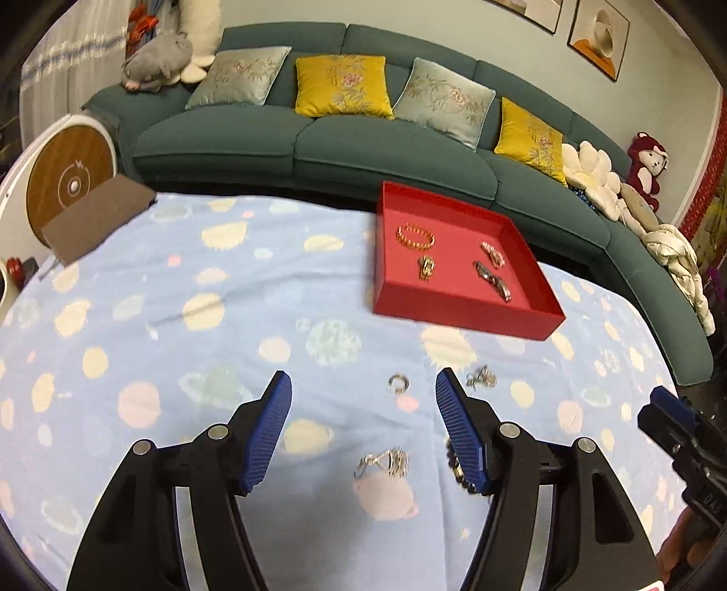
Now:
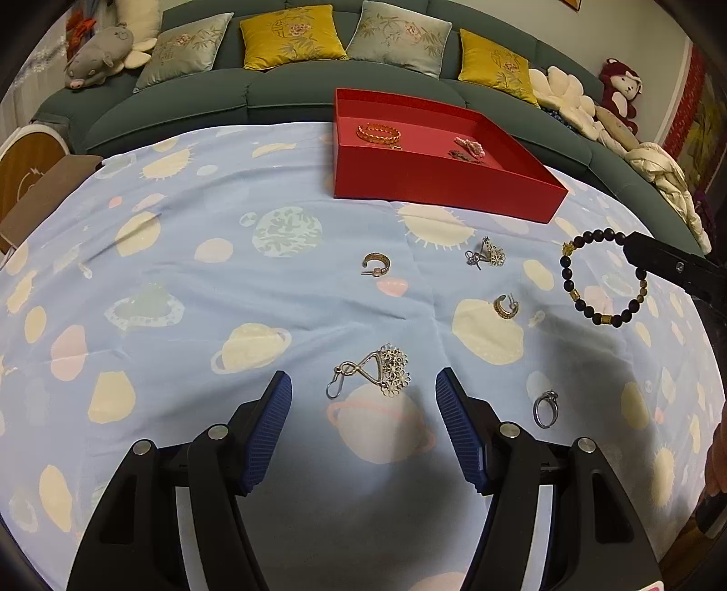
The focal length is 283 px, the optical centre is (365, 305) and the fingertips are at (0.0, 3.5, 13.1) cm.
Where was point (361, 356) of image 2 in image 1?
[379, 452]
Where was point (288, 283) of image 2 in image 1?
[333, 391]
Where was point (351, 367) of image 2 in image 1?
[372, 459]
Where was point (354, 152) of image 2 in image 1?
[396, 288]
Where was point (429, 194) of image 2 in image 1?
[448, 318]
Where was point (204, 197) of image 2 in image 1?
[264, 290]
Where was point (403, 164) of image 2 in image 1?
[430, 295]
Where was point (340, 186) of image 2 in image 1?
[379, 308]
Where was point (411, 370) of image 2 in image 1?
[410, 465]
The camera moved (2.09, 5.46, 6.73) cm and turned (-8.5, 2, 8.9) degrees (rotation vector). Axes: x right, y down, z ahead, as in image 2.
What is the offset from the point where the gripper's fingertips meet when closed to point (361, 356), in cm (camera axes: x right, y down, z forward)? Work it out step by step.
Match in image 1: (379, 452)
Lens distortion: too large to triangulate
Estimated depth ≈ 14.5 cm
Right of the camera = (x - centre x) · depth / focal length = (361 - 365) · 14.5 / 283 = -0.2 cm
Down from the camera = (y - centre y) · depth / focal length = (356 - 305) · 14.5 / 283 = 2.6 cm
From the fingertips = (right, down, depth) - fingertips = (-0.2, 2.6, 14.5) - (0.0, 3.5, 13.1) = (-0.2, -0.9, 1.4) cm
Is that point where the fingertips would close? no
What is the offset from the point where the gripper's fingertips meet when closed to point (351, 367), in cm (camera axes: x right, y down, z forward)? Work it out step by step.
Match in image 1: (372, 459)
Lens distortion: too large to triangulate
Estimated depth ≈ 14.1 cm
Right of the camera = (x - centre x) · depth / focal length = (351 - 365) · 14.1 / 283 = -0.7 cm
Down from the camera = (y - centre y) · depth / focal length = (367 - 305) · 14.1 / 283 = 3.1 cm
From the fingertips = (right, down, depth) - fingertips = (-0.7, 3.1, 14.1) - (0.0, 3.5, 13.1) = (-0.7, -0.4, 1.0) cm
Is that point where the fingertips would close? maybe
